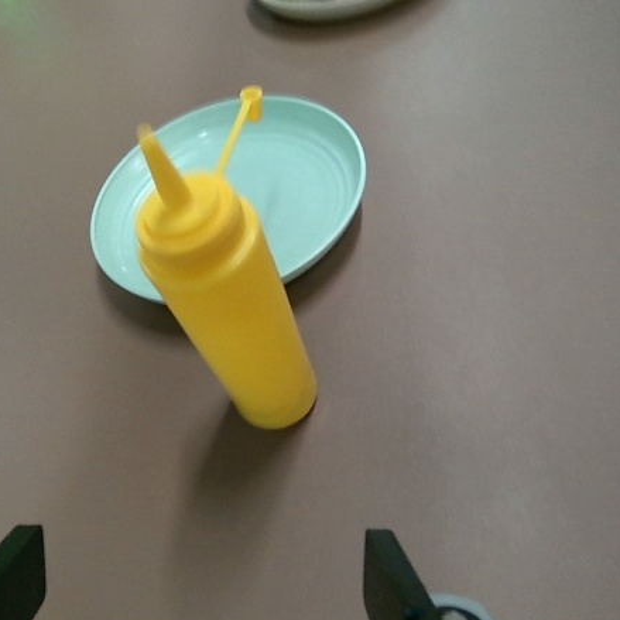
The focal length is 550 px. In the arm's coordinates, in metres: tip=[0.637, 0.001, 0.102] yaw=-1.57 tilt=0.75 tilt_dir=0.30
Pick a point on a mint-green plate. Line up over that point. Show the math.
Mint-green plate: at (285, 184)
Spot straight below the gripper: (281, 595)
Gap right in the picture: about 0.019 m
Gap up in the picture: about 0.266 m
Picture right, in the arm's axes = (cos(yaw), sin(yaw)) = (cos(-1.57), sin(-1.57)) = (0.001, -1.000)
Picture up, in the arm's axes = (-sin(yaw), cos(yaw)) = (1.000, 0.001)
Move = gap right * picture right + gap up * picture up = 0.019 * (0.001, -1.000) + 0.266 * (1.000, 0.001) = (0.266, -0.019) m
New position = tip + move = (0.637, 0.001) + (0.266, -0.019) = (0.903, -0.018) m
Length of the move = sqrt(0.266^2 + (-0.019)^2) = 0.267 m
Lined up to begin with (within 0.02 m)? 0.267 >= 0.02, so no
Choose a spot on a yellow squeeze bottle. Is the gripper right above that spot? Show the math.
Yellow squeeze bottle: at (229, 318)
Spot straight below the gripper: (281, 595)
Gap right in the picture: about 0.008 m (as if seen from straight overhead; perspective puts the point's pixel left of the landing spot)
Gap up in the picture: about 0.079 m
Picture right, in the arm's axes = (cos(yaw), sin(yaw)) = (cos(-1.57), sin(-1.57)) = (0.001, -1.000)
Picture up, in the arm's axes = (-sin(yaw), cos(yaw)) = (1.000, 0.001)
Move = gap right * picture right + gap up * picture up = 0.008 * (0.001, -1.000) + 0.079 * (1.000, 0.001) = (0.079, -0.008) m
New position = tip + move = (0.637, 0.001) + (0.079, -0.008) = (0.716, -0.007) m
Length of the move = sqrt(0.079^2 + (-0.008)^2) = 0.079 m
Lined up (within 0.02 m)? 0.079 >= 0.02, so no
